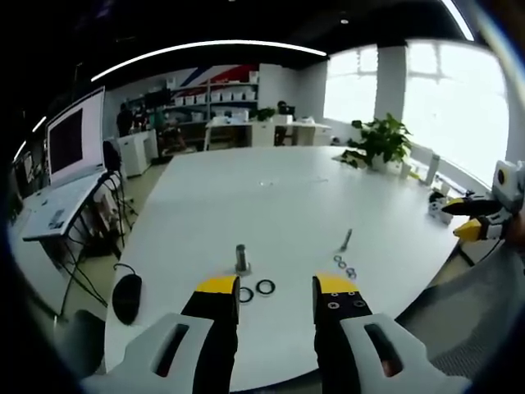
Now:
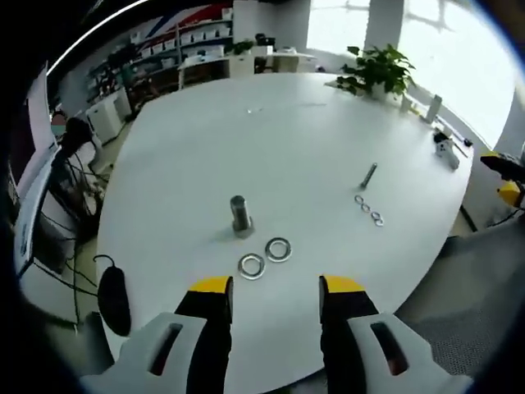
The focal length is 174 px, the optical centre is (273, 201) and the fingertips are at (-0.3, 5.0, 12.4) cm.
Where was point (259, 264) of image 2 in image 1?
[250, 295]
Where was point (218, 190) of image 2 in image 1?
[228, 241]
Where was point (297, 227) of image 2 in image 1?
[283, 274]
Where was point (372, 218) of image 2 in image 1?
[347, 273]
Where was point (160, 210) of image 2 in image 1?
[180, 247]
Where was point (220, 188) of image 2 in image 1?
[229, 240]
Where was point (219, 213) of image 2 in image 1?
[226, 257]
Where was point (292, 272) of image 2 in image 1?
[273, 304]
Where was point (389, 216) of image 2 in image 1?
[363, 271]
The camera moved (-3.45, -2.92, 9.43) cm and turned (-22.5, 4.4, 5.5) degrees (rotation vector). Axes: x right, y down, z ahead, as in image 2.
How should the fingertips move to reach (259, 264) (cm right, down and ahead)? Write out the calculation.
Match in image 1: (250, 295)
Lens distortion: too large to triangulate
Depth ≈ 21.8 cm
Right of the camera ≈ -1.8 cm
Down from the camera ≈ 8.2 cm
From the fingertips = (right, down, depth) - fingertips = (-1.8, 8.2, 21.8) - (-0.3, 5.0, 12.4) = (-1.5, 3.2, 9.4) cm
Between the fingers? no
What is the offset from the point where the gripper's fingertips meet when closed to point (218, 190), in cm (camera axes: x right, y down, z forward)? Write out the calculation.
Match in image 1: (228, 241)
Lens distortion: too large to triangulate
Depth ≈ 29.0 cm
Right of the camera ≈ -9.4 cm
Down from the camera ≈ -1.8 cm
From the fingertips = (right, down, depth) - fingertips = (-9.4, -1.8, 29.0) - (-0.3, 5.0, 12.4) = (-9.1, -6.8, 16.6) cm
Between the fingers? no
